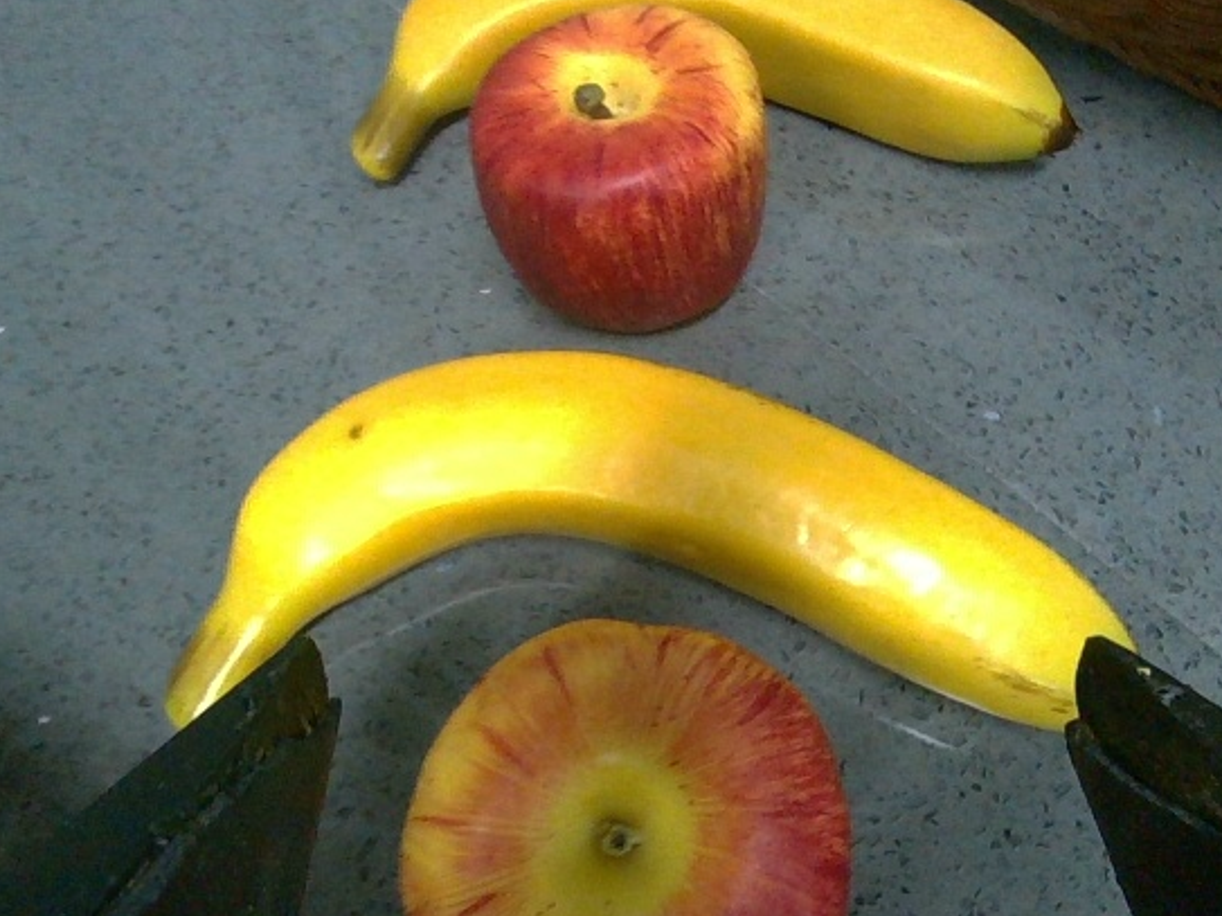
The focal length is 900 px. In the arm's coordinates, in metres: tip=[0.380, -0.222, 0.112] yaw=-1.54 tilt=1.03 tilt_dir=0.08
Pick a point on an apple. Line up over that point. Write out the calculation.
Apple: at (626, 822)
Where the gripper would land: (676, 719)
Gap right in the image ~ -0.006 m
Gap up in the image ~ -0.014 m
Image right, in the arm's axes = (cos(yaw), sin(yaw)) = (cos(-1.54), sin(-1.54)) = (0.031, -1.000)
Image up, in the arm's axes = (-sin(yaw), cos(yaw)) = (1.000, 0.031)
Move = gap right * image right + gap up * image up = -0.006 * (0.031, -1.000) + (-0.014) * (1.000, 0.031) = (-0.014, 0.006) m
New position = tip + move = (0.380, -0.222) + (-0.014, 0.006) = (0.366, -0.216) m
Distance to move = sqrt((-0.014)**2 + 0.006**2) = 0.015 m
Lined up to begin with (within 0.02 m)? 0.015 < 0.02, so yes
